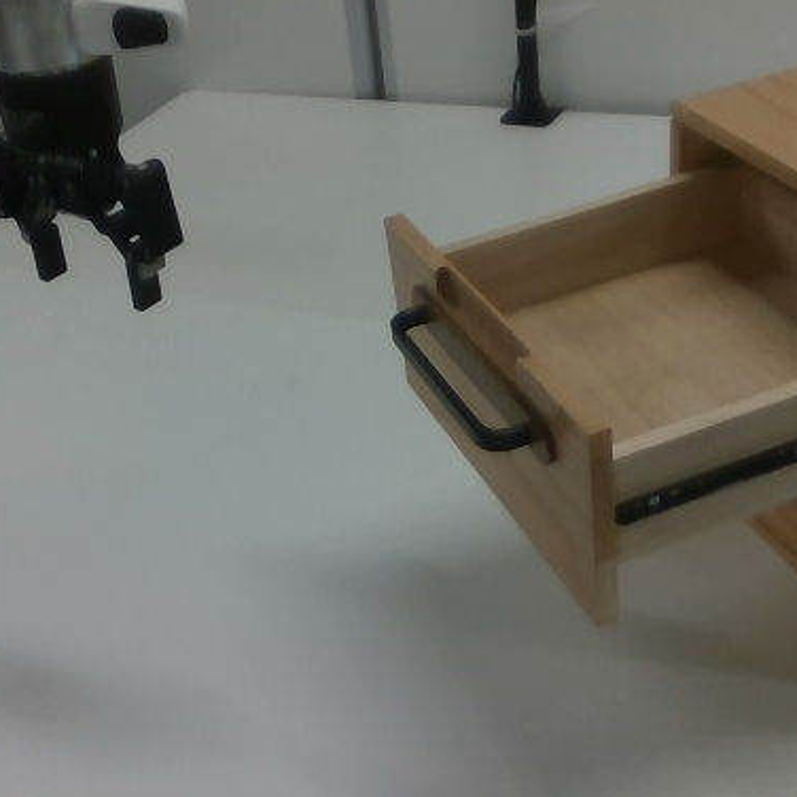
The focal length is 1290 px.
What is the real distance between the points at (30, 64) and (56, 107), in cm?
3.1
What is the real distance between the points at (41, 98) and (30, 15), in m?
0.052
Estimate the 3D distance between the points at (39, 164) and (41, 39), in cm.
10.9
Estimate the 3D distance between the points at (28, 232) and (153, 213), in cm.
12.3
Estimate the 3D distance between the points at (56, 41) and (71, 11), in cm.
1.9
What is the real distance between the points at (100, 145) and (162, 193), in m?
0.048
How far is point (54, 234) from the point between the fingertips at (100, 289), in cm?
5.4
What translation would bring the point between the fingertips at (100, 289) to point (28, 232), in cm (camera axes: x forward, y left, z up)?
-0.5, 4.9, 3.9
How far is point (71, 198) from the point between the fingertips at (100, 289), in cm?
8.3
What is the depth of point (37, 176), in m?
0.836
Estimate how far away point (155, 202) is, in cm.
81.0
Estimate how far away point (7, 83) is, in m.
0.786
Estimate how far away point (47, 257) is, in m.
0.901
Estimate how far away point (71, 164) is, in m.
0.823
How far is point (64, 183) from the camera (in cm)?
82.3
